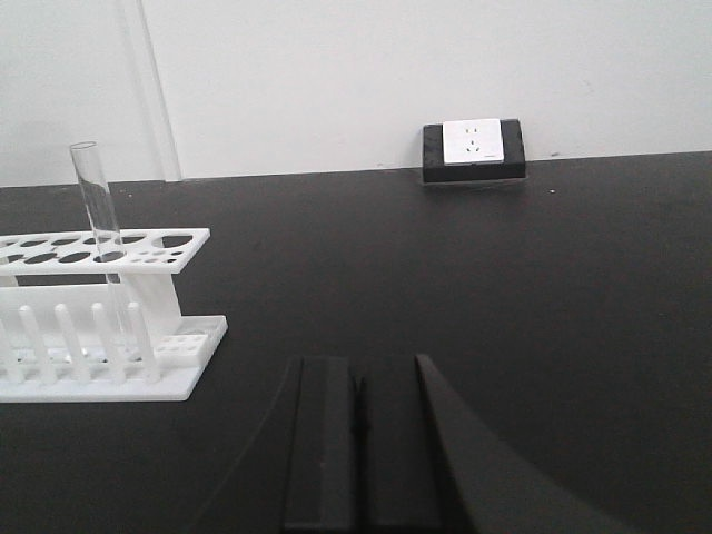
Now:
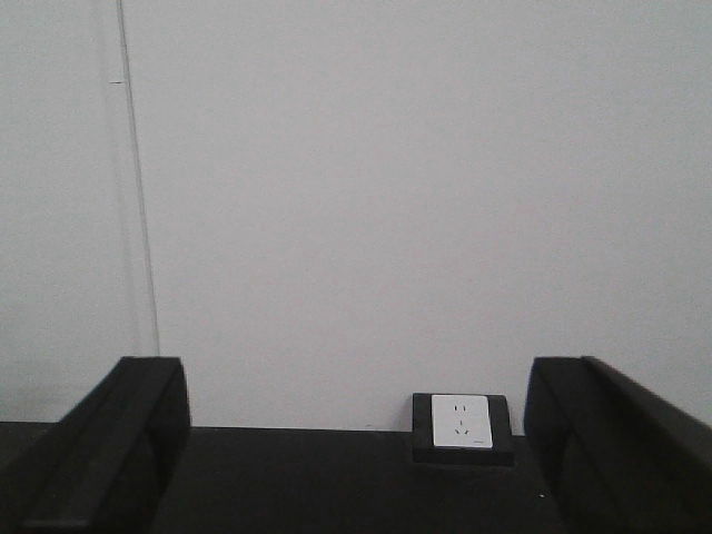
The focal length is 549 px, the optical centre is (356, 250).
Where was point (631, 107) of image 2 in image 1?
out of view
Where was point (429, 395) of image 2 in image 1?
[440, 124]
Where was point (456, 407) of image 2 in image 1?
[467, 130]
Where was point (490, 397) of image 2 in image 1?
[502, 121]
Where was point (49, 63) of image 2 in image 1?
out of view
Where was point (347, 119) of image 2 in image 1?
out of view
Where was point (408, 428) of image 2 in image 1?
[419, 161]
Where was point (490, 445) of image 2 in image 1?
[501, 158]
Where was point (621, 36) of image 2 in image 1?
out of view
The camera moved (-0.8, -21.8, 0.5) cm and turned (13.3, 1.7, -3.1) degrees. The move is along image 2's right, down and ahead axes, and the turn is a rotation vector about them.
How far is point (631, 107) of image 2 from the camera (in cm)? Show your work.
In image 1: out of view, so can't triangulate
Depth ≈ 78.1 cm
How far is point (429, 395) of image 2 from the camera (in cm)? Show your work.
In image 1: (440, 124)
Lens distortion: small
Corrected for the turn = (440, 124) rotated by (-13.3, -1.7, 3.1) degrees = (425, 258)
Disparity in y = 258 - 395 = -137 px
Pixels from centre = 258 - 250 = 8 px
Depth = (focal length · move down - pixels from centre · move ahead) / disparity = (549 · (-21.8) - 8 · 0.5) / (-137) = (-11968.2 - 4) / (-137) = -11972.2 / (-137) = 87.4 cm
